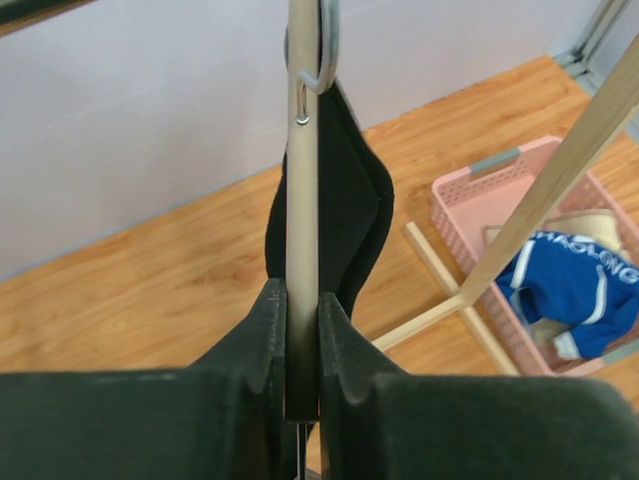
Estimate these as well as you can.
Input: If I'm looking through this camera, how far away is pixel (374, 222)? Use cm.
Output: 19.7 cm
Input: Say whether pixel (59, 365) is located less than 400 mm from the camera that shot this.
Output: No
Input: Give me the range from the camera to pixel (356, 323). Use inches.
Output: 23.7 in
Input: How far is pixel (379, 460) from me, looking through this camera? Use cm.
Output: 3.4 cm
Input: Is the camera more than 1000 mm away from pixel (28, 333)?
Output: No
